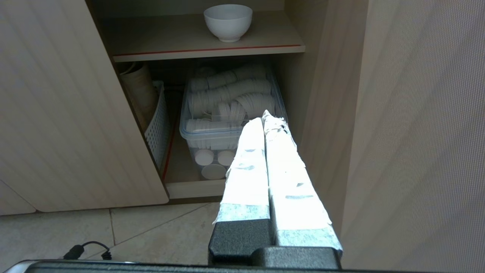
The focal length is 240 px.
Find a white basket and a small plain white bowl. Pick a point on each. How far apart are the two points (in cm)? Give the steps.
White basket: pixel (157, 133), depth ≈ 79.1 cm
Small plain white bowl: pixel (226, 29), depth ≈ 55.4 cm
Offset across the image ≈ 33.5 cm
Depth offset = 79.1 − 55.4 = 23.7 cm
Distance = √(offset across the image² + depth offset²) = √(33.5² + 23.7²) = 41.0 cm
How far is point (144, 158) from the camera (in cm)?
63.3
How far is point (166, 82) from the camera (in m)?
1.036
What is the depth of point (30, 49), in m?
0.414
